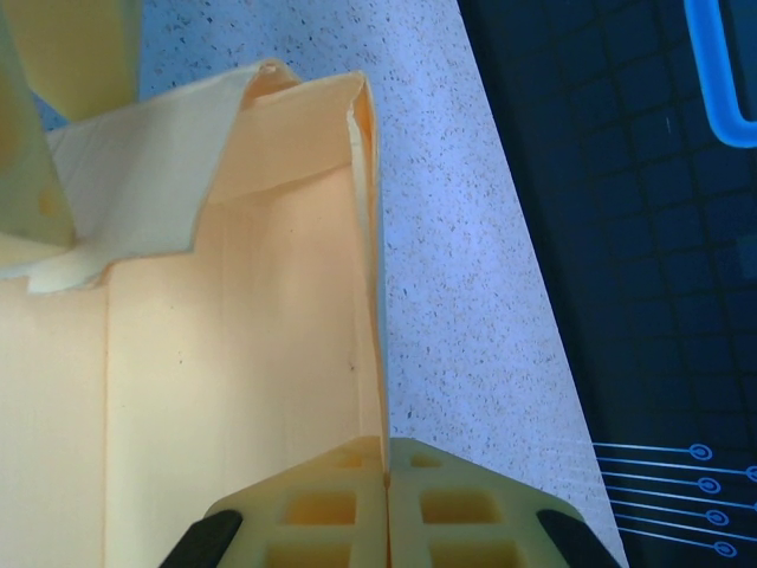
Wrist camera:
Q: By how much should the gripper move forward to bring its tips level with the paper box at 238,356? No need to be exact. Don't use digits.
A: five centimetres
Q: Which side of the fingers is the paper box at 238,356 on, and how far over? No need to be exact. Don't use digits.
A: four centimetres to the left
